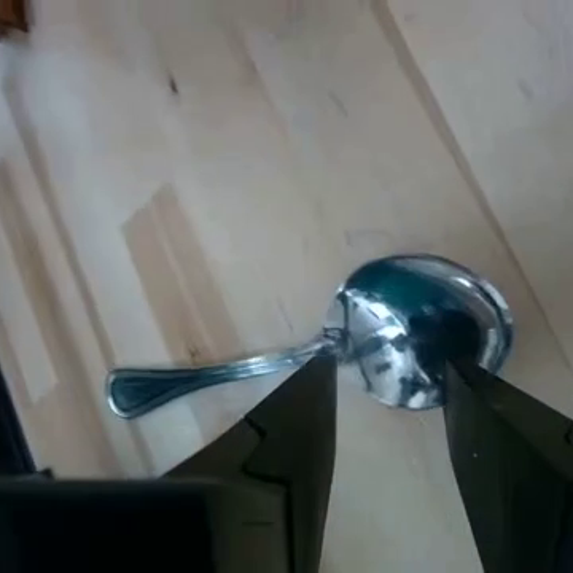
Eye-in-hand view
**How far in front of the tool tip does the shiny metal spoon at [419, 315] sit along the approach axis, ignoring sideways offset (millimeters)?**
about 18mm

